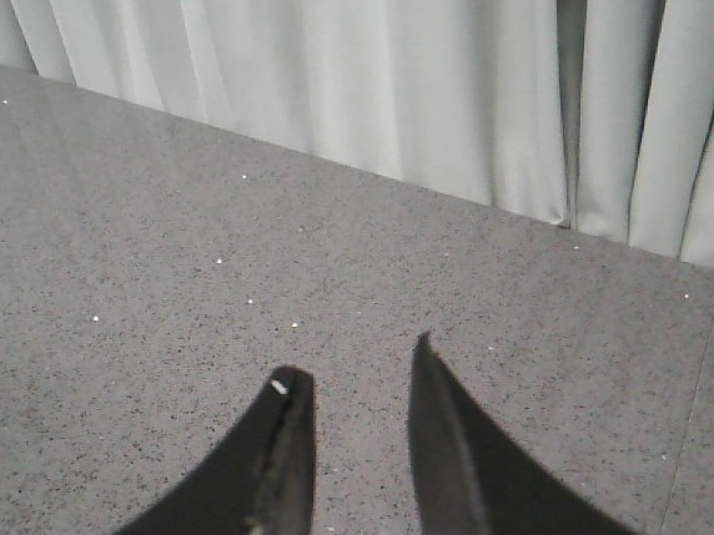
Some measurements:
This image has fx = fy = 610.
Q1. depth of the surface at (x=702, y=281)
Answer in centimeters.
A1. Roughly 59.6 centimeters from the viewpoint.

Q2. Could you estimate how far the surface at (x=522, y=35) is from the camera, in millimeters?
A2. It's roughly 575 millimeters from the lens.

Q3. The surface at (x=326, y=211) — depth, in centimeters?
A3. The depth is 71.0 centimeters.

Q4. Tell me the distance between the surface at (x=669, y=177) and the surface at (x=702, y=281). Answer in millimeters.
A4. It's about 106 millimeters.

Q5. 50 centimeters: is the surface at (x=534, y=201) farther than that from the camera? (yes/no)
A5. yes

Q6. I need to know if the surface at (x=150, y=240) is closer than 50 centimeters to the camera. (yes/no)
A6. no

